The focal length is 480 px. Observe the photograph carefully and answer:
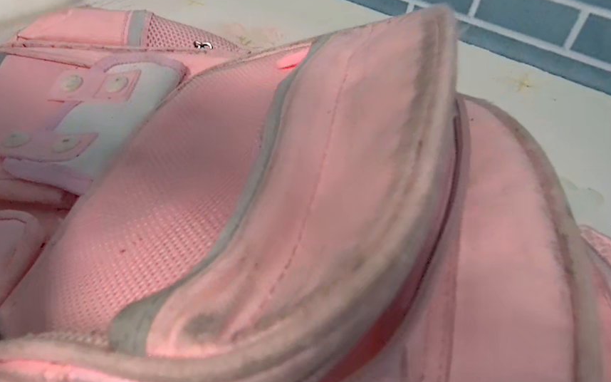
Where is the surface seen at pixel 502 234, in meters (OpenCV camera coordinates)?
(0.051, 0.011, 0.138)

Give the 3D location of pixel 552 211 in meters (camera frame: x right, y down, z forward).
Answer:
(0.066, 0.006, 0.146)

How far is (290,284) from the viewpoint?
0.341ft

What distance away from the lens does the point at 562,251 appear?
13.6cm

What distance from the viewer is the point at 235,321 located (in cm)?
9.8

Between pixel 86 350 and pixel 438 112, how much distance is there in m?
0.10

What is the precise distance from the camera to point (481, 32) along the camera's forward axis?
21.29 inches

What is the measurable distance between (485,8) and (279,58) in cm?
39.3

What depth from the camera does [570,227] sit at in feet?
0.47

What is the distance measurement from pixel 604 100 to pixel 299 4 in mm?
297

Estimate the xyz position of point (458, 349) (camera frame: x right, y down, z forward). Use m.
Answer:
(0.033, 0.034, 0.115)

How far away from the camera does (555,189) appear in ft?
0.50

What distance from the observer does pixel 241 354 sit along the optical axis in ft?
0.30

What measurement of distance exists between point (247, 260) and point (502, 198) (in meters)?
0.08

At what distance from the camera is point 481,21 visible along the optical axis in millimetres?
535

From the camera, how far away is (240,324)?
3.82 inches

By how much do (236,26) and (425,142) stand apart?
411 mm
